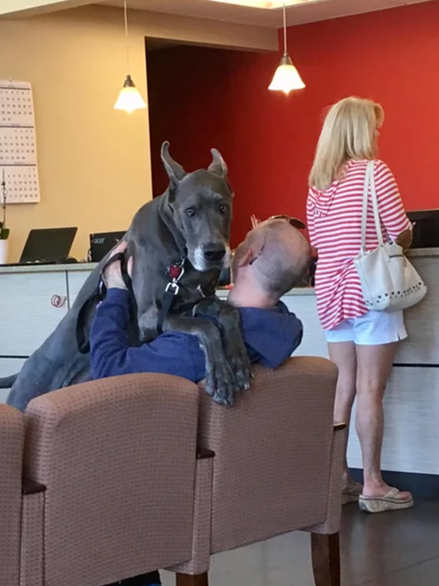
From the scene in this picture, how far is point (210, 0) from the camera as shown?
6.51 m

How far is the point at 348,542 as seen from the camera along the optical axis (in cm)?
359

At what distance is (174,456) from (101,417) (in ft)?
0.79

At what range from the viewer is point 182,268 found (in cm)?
264

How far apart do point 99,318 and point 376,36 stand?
5319mm

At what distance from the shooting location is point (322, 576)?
108 inches

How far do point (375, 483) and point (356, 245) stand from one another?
90cm

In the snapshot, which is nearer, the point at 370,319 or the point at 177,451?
the point at 177,451

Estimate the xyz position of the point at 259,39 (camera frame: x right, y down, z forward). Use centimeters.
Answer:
(29, -182, 774)

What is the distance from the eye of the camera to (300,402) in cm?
262

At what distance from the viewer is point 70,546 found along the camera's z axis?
218 centimetres

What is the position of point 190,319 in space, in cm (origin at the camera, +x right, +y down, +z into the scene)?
(-7, 6, 253)

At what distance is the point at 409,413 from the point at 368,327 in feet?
1.70

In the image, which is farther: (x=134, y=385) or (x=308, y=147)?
(x=308, y=147)

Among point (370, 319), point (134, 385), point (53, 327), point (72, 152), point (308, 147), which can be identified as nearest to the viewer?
point (134, 385)

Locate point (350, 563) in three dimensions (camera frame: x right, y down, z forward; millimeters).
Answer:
(410, 845, 3359)

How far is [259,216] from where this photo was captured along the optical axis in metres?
8.02

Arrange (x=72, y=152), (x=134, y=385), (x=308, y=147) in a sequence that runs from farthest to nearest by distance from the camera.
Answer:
(x=308, y=147) > (x=72, y=152) > (x=134, y=385)

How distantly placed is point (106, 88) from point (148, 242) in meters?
4.05

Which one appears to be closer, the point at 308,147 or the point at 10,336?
the point at 10,336

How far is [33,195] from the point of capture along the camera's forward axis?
615 centimetres

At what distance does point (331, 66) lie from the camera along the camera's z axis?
764 cm

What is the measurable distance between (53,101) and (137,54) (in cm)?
76
